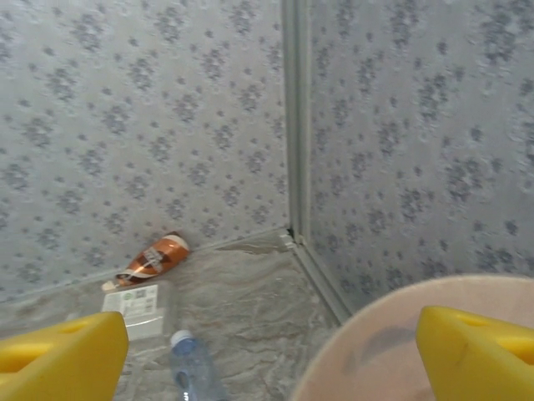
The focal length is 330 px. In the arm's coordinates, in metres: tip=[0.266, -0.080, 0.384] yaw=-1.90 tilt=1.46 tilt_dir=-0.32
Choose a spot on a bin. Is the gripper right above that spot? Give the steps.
Bin: pixel (392, 309)
Where the gripper would land: below the picture
Gap right in the picture: about 0.067 m
Gap up in the picture: about 0.069 m
Picture right, in the arm's axes = (cos(yaw), sin(yaw)) = (cos(-1.90), sin(-1.90)) = (-0.323, -0.946)
Picture up, in the arm's axes = (-sin(yaw), cos(yaw)) = (0.946, -0.323)
Move = gap right * picture right + gap up * picture up = 0.067 * (-0.323, -0.946) + 0.069 * (0.946, -0.323) = (0.044, -0.086) m
Goal = tip + move = (0.266, -0.080) + (0.044, -0.086) = (0.310, -0.166) m
Distance to move = sqrt(0.044^2 + (-0.086)^2) = 0.097 m
Lined up (within 0.02 m)? 0.097 >= 0.02, so no
